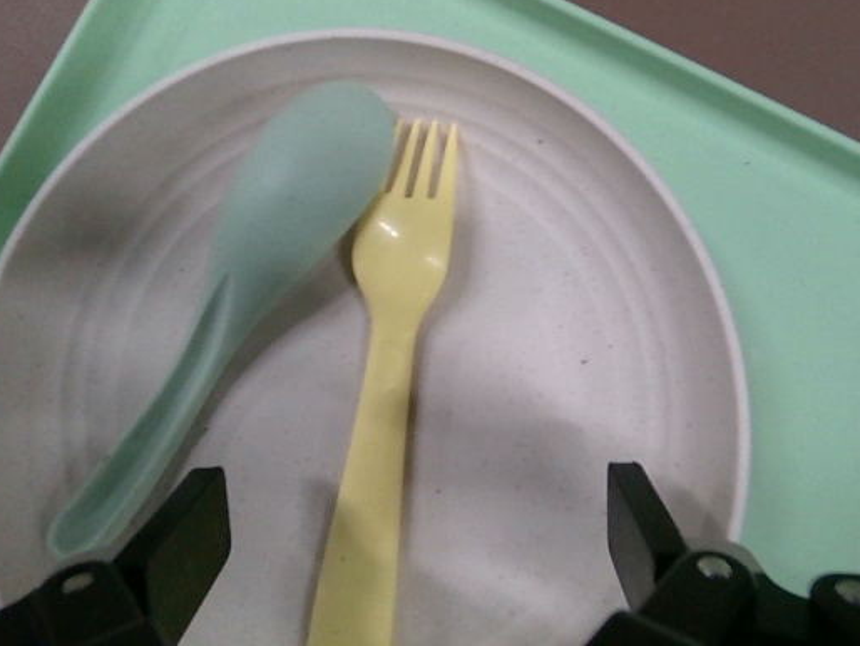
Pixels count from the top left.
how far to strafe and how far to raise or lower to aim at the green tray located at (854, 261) Jog 119 millimeters to the right and 54 millimeters up.
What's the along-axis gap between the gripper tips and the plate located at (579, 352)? 15 millimeters.
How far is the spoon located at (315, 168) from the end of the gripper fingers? approx 84 millimeters
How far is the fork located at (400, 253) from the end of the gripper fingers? 59 millimeters in a straight line.
